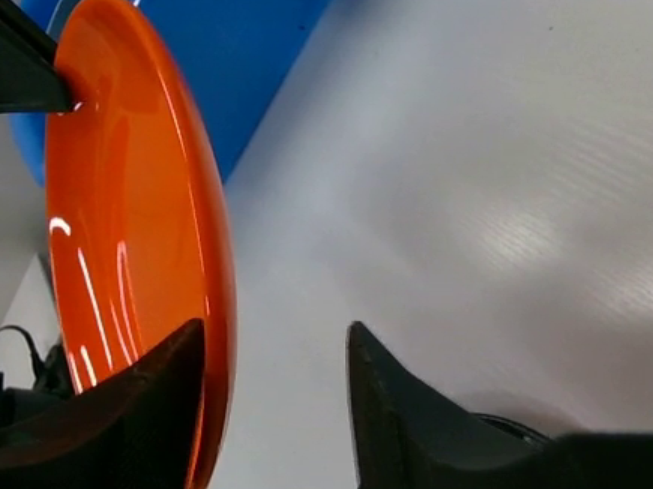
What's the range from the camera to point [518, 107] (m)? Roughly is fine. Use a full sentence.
The camera is separated from point [518, 107] by 0.33 metres.
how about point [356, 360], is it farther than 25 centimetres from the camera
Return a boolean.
false
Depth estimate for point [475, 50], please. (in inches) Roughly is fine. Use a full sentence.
In this image, the depth of point [475, 50] is roughly 14 inches.
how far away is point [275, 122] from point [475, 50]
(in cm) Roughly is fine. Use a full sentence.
The distance from point [475, 50] to point [275, 122] is 18 centimetres.
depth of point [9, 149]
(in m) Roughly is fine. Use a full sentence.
Looking through the camera, point [9, 149] is about 0.73 metres away.
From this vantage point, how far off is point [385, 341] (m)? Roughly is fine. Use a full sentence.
Looking through the camera, point [385, 341] is about 0.35 metres away.
